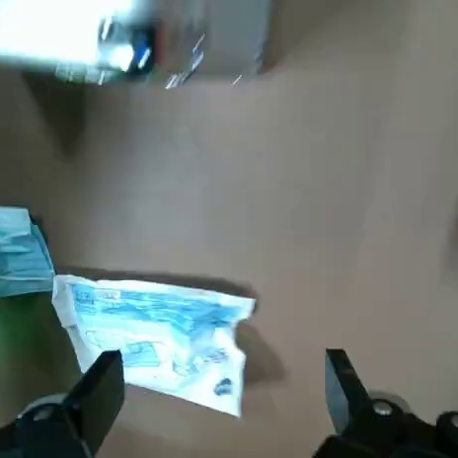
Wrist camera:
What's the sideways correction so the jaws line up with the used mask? left: 25.7 centimetres
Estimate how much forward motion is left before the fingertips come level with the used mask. 24.9 centimetres
